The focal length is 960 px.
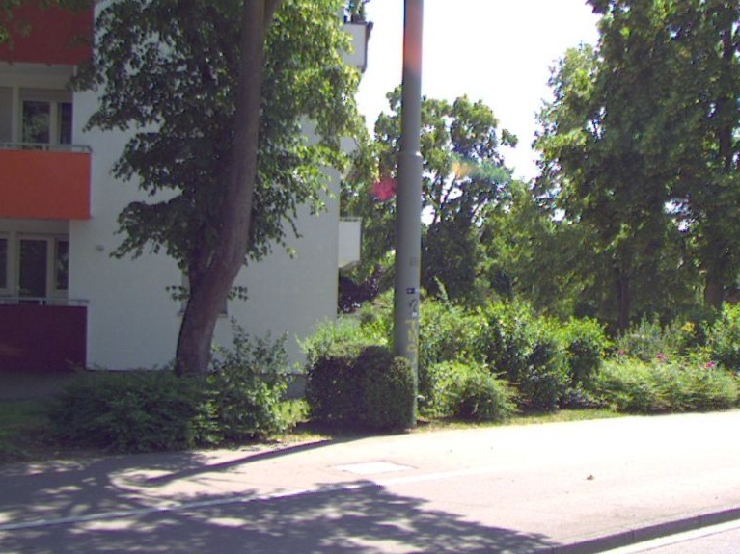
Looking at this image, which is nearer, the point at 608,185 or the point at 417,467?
the point at 417,467

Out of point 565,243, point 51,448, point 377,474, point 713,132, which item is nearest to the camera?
point 377,474

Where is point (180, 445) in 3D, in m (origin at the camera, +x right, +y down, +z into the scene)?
(-2.05, 1.77, 10.21)

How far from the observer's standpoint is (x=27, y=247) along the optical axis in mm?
17997

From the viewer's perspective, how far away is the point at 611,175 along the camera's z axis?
3030cm

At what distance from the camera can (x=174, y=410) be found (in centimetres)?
1040

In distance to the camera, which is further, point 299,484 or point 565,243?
point 565,243

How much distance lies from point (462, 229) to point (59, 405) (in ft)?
135

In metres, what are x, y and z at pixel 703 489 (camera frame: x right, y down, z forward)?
(3.09, 1.91, 8.90)

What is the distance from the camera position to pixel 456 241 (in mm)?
50303

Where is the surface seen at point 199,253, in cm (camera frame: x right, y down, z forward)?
(-211, -27, 1179)

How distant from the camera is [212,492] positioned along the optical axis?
7746 millimetres

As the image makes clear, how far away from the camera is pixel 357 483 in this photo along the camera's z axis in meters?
8.46

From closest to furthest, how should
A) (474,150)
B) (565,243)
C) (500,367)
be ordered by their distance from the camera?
(500,367)
(565,243)
(474,150)

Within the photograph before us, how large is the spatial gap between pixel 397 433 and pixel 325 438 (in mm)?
1248

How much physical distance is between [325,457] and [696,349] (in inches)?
492

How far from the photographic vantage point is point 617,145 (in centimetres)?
3004

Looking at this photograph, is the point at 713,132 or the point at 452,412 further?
the point at 713,132

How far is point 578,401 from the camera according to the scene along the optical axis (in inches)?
667

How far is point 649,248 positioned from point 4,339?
85.2ft

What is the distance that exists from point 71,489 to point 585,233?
34.6 metres

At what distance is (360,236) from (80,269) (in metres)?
11.0

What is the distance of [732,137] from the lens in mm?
31460
